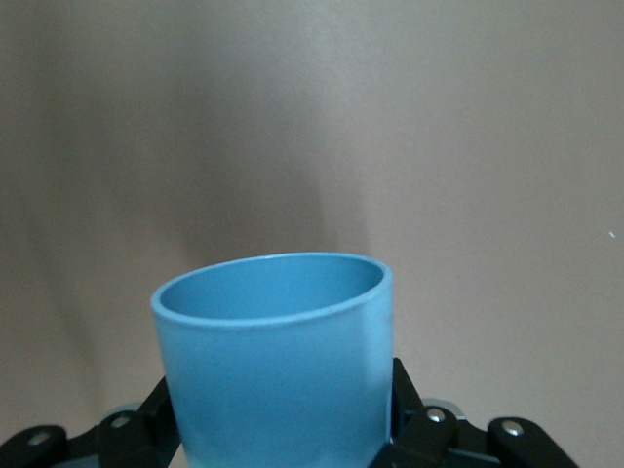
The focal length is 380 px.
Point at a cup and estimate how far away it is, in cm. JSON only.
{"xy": [276, 341], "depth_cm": 9.7}
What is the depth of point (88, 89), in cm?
22.2
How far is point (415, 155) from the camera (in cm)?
22.7
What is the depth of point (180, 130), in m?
0.224
